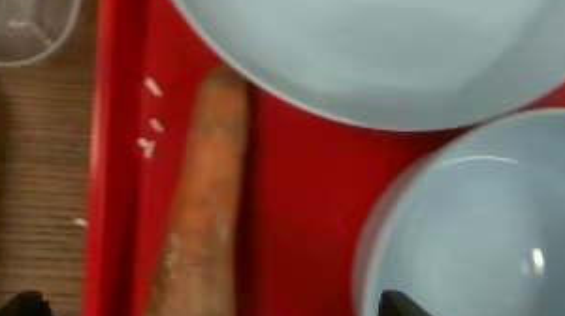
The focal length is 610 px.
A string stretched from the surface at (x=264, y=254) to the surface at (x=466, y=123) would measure 3.3 inches.
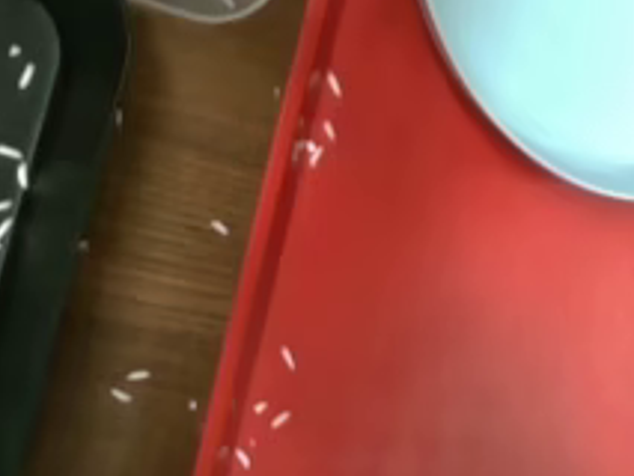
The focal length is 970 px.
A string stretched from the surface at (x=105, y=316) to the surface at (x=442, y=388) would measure 4.3 inches.
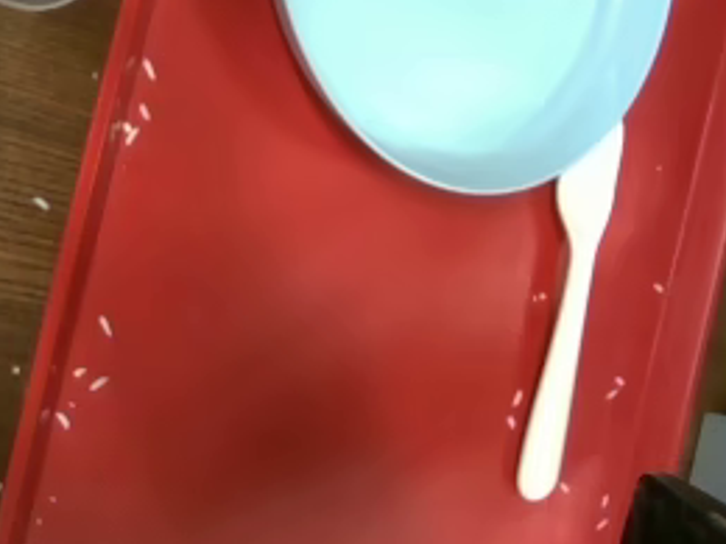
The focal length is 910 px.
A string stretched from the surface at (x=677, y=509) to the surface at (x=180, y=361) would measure 8.6 inches.
